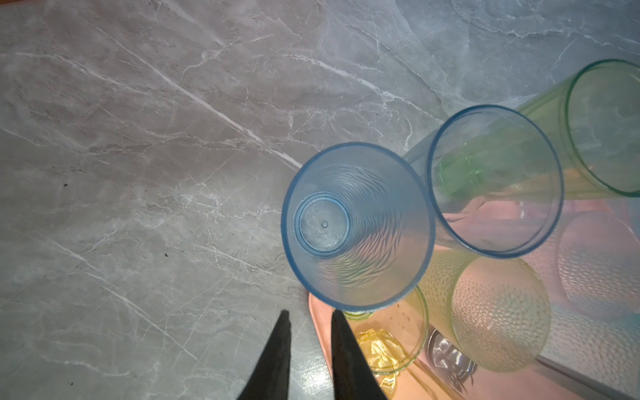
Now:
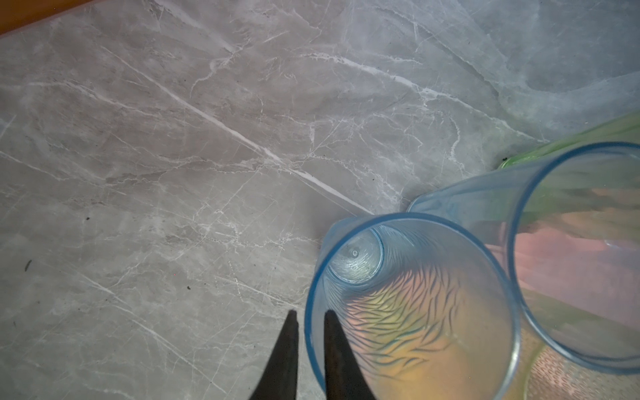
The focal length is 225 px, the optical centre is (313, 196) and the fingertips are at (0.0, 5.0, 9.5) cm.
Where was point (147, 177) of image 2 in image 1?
[132, 149]
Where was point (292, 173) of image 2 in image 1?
[271, 153]
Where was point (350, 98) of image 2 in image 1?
[324, 94]
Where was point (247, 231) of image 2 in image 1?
[228, 202]
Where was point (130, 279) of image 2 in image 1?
[106, 245]
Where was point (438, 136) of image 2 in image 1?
[395, 130]
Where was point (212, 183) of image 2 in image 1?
[197, 157]
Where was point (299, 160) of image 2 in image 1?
[278, 142]
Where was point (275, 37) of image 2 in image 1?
[261, 38]
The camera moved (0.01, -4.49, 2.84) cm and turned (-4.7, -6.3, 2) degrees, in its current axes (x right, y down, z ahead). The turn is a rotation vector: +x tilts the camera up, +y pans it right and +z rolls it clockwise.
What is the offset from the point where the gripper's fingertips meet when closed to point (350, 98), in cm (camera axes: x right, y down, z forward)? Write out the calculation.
Same point in image 1: (324, 94)
Lens distortion: small
With the camera's turn undone = (324, 94) rotated by (4.7, 6.3, -2) degrees = (346, 69)
Shift in y = 69 - 98 = -29 px
Pixels from centre = 69 - 196 = -127 px
Depth = (focal length · move down - pixels from centre · move ahead) / shift = (225 · (-4.49) - (-127) · 2.84) / (-29) = (-1010.25 - (-360.68)) / (-29) = -649.57 / (-29) = 22.4 cm
Right of the camera ≈ 3.8 cm
Down from the camera ≈ -9.1 cm
Offset = (right, down, depth) - fingertips = (3.8, -9.1, 22.4) - (0.0, 5.0, 9.5) = (3.8, -14.1, 12.9) cm
Between the fingers? no
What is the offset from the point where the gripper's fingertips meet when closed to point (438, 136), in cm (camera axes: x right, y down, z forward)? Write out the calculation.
Same point in image 1: (395, 130)
Lens distortion: small
With the camera's turn undone = (395, 130) rotated by (4.7, 6.3, -2) degrees = (424, 102)
Shift in y = 102 - 136 = -34 px
Pixels from centre = 102 - 196 = -94 px
Depth = (focal length · move down - pixels from centre · move ahead) / shift = (225 · (-4.49) - (-94) · 2.84) / (-34) = (-1010.25 - (-266.96)) / (-34) = -743.29 / (-34) = 21.9 cm
Right of the camera ≈ 12.3 cm
Down from the camera ≈ -5.5 cm
Offset = (right, down, depth) - fingertips = (12.3, -5.5, 21.9) - (0.0, 5.0, 9.5) = (12.3, -10.5, 12.4) cm
Between the fingers? no
